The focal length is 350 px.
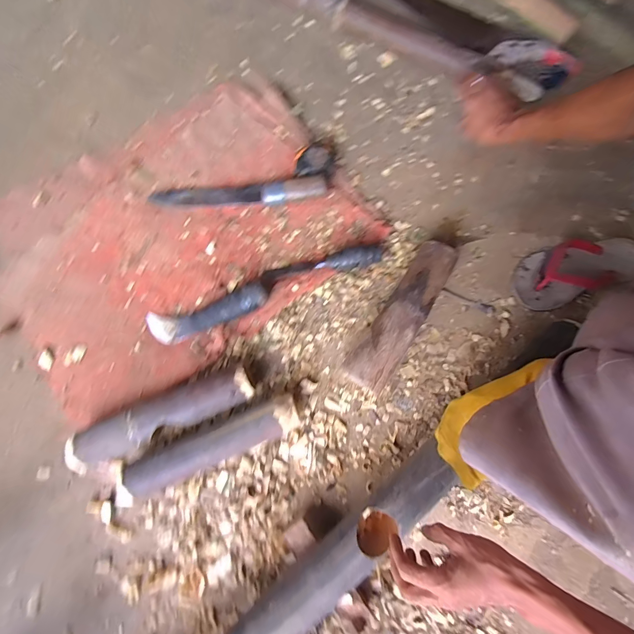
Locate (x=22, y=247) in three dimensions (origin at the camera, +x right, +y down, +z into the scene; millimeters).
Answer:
(-509, -120, 597)

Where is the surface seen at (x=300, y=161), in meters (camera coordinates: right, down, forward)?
(-0.028, -0.271, 0.602)

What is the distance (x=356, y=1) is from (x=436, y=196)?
1.311 ft

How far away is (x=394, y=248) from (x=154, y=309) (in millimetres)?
424

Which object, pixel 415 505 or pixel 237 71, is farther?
pixel 237 71

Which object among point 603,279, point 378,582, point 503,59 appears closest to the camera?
point 378,582

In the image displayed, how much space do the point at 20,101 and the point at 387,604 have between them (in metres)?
1.093

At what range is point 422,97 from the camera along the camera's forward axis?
25.84 inches

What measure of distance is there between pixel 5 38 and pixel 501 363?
1.143 meters

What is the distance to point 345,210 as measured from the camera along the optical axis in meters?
0.619

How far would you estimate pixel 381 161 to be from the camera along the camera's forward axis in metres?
0.636

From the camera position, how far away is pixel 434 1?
70.5cm

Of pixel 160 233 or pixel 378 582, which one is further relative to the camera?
pixel 160 233

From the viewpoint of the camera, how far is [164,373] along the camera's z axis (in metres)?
0.540

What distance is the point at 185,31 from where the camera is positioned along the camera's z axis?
2.282 ft

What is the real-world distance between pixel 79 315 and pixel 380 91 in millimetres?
685

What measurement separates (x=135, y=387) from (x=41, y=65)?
68.1cm

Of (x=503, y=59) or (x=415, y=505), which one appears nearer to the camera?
(x=415, y=505)

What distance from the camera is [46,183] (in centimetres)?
62.6

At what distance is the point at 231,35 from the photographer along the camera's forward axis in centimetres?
69.5

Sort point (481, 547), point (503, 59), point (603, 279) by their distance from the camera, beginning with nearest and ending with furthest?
point (481, 547), point (603, 279), point (503, 59)

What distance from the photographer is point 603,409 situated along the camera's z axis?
16.5 centimetres

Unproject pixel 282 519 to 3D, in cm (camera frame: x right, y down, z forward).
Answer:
(-5.3, 30.7, 52.4)
